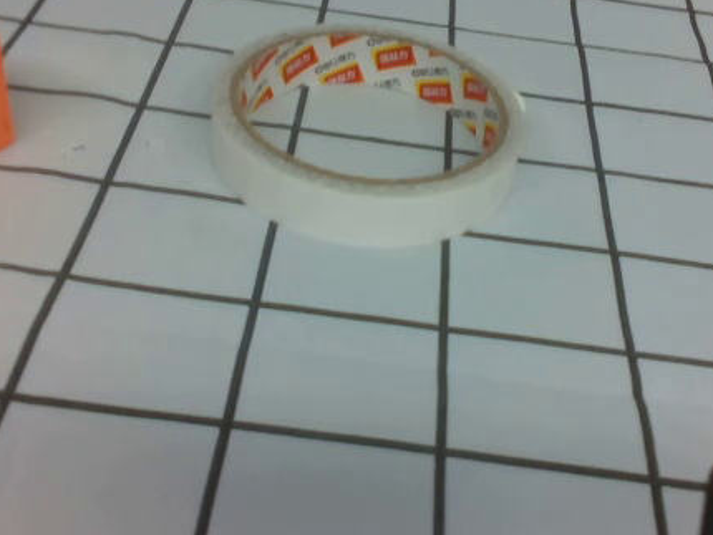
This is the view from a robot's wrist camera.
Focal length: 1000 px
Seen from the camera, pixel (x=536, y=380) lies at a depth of 0.268 m.
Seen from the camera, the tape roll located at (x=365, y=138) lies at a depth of 0.339 m.
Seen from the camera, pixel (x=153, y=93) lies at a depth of 0.343 m.
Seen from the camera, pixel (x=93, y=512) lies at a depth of 0.222 m.
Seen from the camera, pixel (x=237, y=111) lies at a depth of 0.309 m.
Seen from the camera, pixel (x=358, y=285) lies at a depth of 0.286 m.
